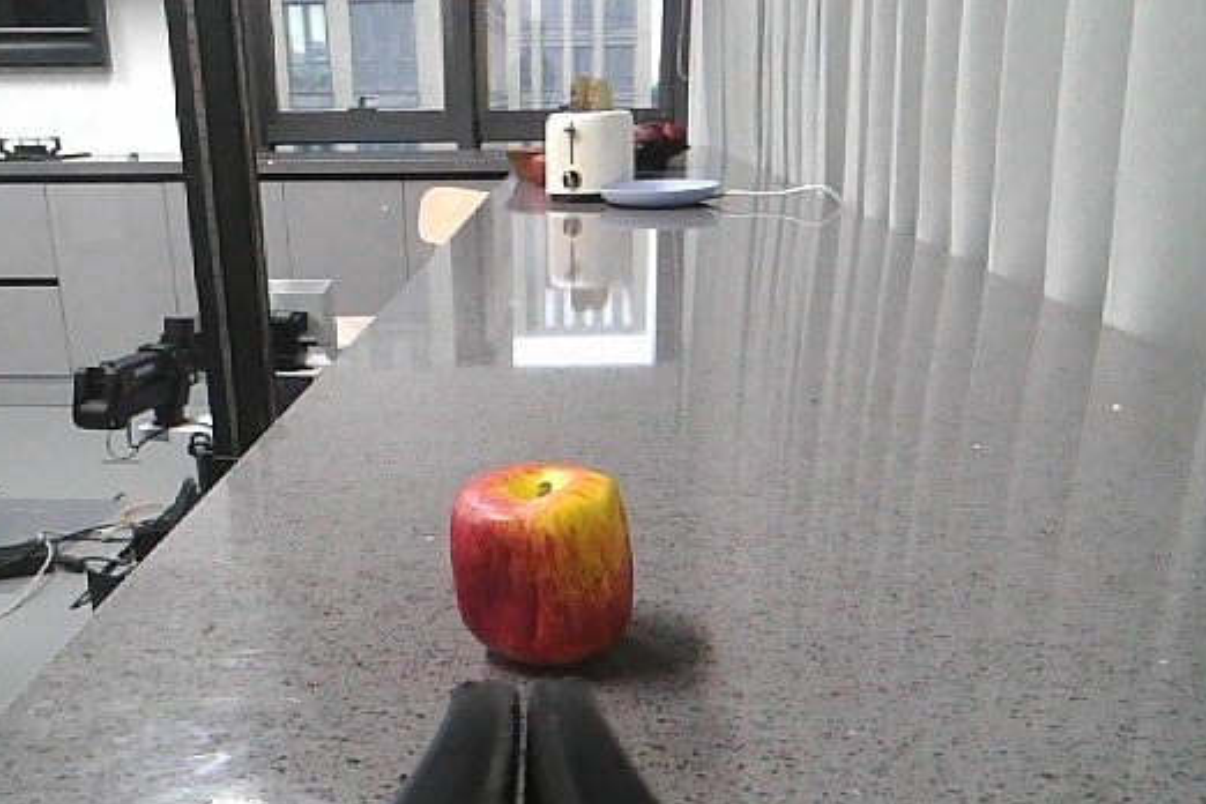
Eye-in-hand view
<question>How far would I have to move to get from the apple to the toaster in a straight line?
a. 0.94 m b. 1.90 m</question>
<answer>b</answer>
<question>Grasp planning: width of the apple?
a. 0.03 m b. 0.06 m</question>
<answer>b</answer>
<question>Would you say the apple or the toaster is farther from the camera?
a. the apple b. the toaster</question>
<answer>b</answer>
